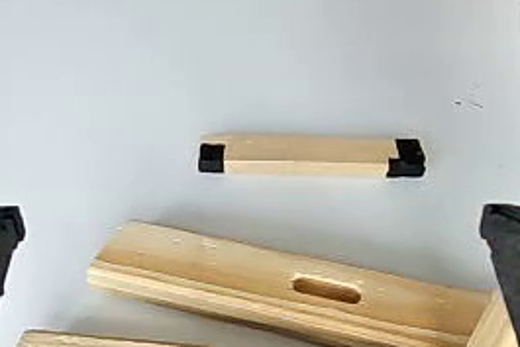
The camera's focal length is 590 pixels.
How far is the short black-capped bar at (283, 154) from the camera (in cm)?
33.8
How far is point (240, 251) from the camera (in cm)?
28.3
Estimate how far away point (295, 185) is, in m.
0.336
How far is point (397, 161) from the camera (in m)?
0.337
